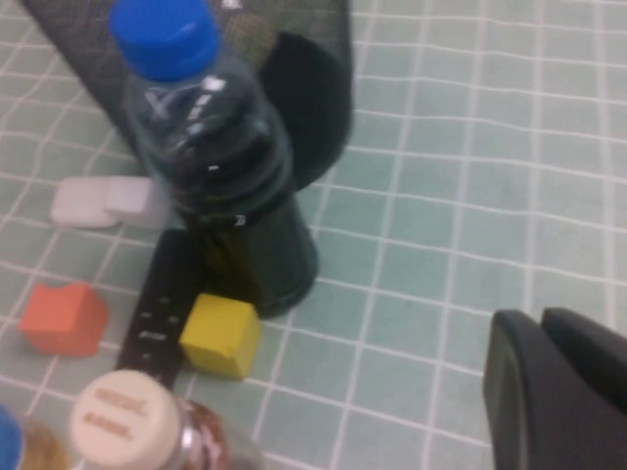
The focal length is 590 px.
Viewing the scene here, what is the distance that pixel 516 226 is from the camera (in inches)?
16.64

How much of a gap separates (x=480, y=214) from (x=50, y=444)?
1.049ft

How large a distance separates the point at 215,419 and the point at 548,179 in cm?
31.3

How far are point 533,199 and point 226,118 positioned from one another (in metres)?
0.26

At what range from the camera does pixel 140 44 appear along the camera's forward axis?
0.828ft

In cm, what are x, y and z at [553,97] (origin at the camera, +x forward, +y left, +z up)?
(48.4, -19.5, 12.2)

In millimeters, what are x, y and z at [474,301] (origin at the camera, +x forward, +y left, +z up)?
(396, -108, -35)

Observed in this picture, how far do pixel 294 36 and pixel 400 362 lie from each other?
0.718 feet

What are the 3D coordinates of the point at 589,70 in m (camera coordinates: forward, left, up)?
(0.496, -0.230, 0.146)

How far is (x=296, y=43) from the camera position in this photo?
386 mm

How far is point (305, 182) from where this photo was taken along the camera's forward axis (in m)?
0.46

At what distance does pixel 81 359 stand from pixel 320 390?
6.25 inches

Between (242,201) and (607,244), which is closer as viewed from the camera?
(242,201)

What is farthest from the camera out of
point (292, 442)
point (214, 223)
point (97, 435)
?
point (292, 442)

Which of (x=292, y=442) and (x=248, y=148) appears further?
(x=292, y=442)

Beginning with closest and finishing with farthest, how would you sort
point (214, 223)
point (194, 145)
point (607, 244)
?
1. point (194, 145)
2. point (214, 223)
3. point (607, 244)

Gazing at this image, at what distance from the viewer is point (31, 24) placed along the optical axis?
2.062ft

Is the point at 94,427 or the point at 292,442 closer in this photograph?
the point at 94,427

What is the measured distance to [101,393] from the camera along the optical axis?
0.19 metres

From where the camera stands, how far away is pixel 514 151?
1.508 feet

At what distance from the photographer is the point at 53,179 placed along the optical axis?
1.640ft

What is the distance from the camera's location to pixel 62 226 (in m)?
0.46

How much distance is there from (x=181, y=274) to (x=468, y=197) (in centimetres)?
21.5
